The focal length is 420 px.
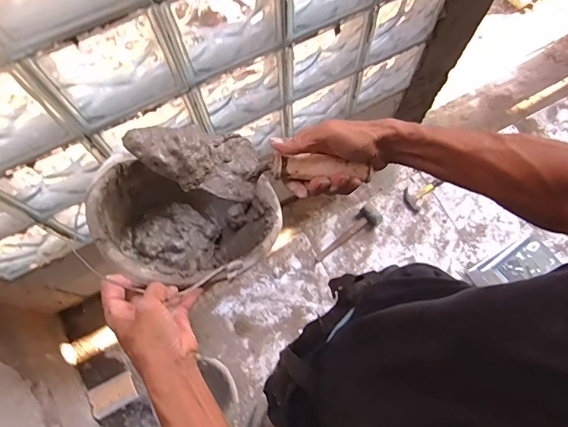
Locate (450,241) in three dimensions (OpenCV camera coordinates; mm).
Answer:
(606, 100, 1489)

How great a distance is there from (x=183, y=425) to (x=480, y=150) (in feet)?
1.28

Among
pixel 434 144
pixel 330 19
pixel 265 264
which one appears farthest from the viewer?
pixel 265 264

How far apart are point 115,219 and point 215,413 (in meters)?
0.31

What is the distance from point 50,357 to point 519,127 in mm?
1853

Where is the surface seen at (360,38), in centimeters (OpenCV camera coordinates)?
(15.9, -36.1, 86.8)

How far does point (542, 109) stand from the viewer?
1639 millimetres

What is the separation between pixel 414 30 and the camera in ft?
3.03

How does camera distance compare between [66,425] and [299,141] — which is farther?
[66,425]

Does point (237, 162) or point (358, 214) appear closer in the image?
point (237, 162)

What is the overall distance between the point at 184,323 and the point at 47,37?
0.39 m

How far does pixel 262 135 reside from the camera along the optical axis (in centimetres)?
102.2

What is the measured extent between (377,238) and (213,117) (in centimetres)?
83.4

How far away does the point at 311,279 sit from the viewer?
1452 millimetres

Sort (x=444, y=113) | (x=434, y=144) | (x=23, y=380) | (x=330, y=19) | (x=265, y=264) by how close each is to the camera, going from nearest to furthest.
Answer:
1. (x=434, y=144)
2. (x=330, y=19)
3. (x=23, y=380)
4. (x=265, y=264)
5. (x=444, y=113)

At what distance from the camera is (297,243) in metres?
1.50

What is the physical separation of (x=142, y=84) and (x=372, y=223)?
1.00 meters

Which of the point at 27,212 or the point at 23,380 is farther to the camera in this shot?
the point at 23,380

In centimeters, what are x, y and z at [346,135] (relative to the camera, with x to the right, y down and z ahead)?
(6.4, -7.8, 42.2)

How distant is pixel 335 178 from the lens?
0.45 m

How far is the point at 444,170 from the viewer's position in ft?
1.46

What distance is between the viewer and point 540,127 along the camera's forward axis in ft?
5.44

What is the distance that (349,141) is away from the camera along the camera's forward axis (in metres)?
0.42
